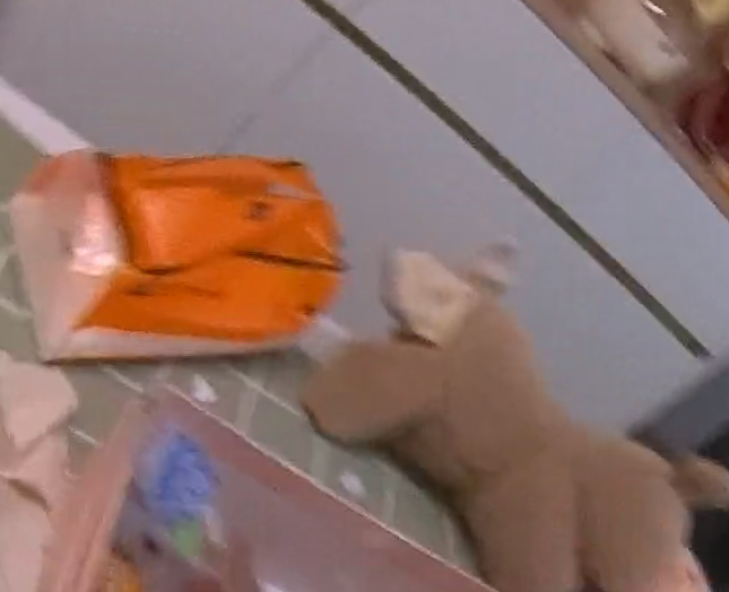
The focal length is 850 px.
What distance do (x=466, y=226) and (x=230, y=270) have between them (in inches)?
34.65

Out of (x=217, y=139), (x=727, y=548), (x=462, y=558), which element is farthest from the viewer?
(x=727, y=548)

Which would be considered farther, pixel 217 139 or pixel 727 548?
pixel 727 548

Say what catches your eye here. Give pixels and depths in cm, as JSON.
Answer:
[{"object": "pink box", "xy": [313, 562], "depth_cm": 35.4}]

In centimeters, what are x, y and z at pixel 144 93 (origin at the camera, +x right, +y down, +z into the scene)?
(-31.7, -29.1, 115.6)

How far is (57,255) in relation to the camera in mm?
355

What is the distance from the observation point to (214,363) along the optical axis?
44.6 centimetres

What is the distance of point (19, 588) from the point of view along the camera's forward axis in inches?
10.73

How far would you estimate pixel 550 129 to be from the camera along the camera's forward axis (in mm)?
1177

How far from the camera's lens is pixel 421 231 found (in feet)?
4.154

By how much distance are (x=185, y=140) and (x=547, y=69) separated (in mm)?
516

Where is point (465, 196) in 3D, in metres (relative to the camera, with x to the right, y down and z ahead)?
(0.144, -0.148, 1.235)

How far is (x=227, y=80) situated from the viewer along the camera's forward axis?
1149 mm

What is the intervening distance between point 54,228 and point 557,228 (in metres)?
0.997

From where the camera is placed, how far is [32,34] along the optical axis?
1.102 m

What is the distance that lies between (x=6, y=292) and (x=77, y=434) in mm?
81

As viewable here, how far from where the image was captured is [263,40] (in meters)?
1.119

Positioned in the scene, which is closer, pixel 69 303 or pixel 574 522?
pixel 69 303
